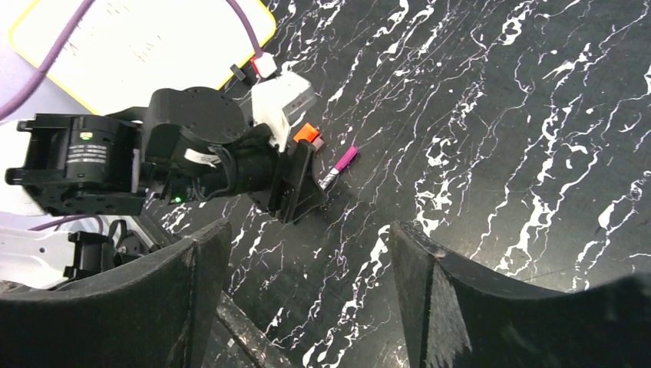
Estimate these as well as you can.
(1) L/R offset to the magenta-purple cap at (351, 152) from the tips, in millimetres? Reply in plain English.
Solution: The side-to-side move that centers the gripper on the magenta-purple cap at (351, 152) is 46 millimetres to the right.
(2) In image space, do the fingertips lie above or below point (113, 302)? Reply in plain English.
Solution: The fingertips appear above point (113, 302) in the picture.
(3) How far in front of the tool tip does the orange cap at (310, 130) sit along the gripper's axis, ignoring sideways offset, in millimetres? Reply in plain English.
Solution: To be level with the orange cap at (310, 130), the gripper must still advance 304 millimetres.
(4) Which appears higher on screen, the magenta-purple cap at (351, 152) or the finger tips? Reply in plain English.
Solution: The magenta-purple cap at (351, 152) is higher in the image.
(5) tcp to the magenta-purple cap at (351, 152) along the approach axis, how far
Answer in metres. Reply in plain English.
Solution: Along where the gripper points, the separation between its tips and the magenta-purple cap at (351, 152) is 0.253 metres.
